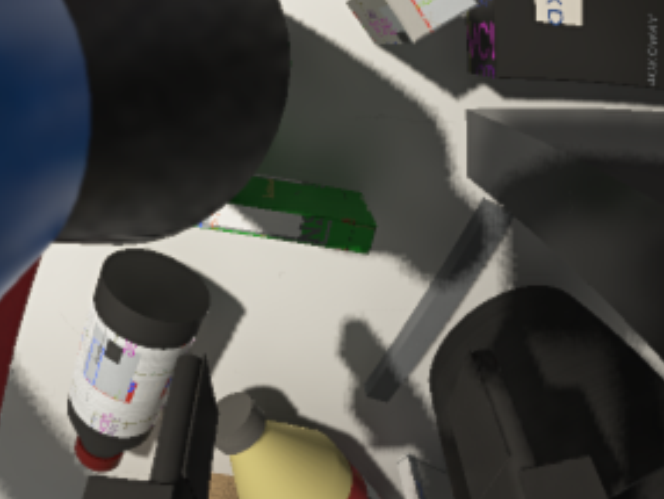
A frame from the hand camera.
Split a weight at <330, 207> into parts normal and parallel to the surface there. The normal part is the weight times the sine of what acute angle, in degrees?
About 1 degree.
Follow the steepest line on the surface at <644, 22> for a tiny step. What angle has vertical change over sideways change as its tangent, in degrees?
About 0 degrees.
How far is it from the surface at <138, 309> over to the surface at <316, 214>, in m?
About 0.076 m.
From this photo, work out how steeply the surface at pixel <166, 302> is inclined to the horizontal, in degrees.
About 90 degrees.
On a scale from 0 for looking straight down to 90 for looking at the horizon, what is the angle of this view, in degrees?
About 26 degrees.
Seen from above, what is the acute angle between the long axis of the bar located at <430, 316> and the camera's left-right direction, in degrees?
About 64 degrees.
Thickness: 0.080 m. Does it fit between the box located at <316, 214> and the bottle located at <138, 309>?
No.
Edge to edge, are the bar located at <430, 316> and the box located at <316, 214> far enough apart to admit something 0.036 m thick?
Yes.
